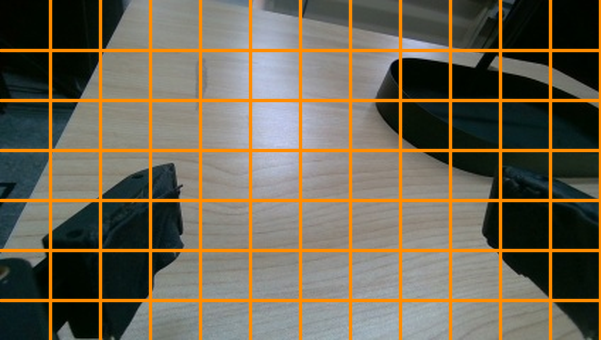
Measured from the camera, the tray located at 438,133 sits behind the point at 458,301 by 0.086 m.
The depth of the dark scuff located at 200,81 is 0.248 m.
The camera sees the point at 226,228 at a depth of 0.149 m.
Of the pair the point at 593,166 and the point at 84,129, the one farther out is the point at 593,166.
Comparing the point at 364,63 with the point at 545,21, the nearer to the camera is the point at 364,63.
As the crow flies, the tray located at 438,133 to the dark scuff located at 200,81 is 0.193 m.
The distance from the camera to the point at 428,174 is 0.228 m.
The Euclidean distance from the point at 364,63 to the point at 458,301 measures 0.303 m.
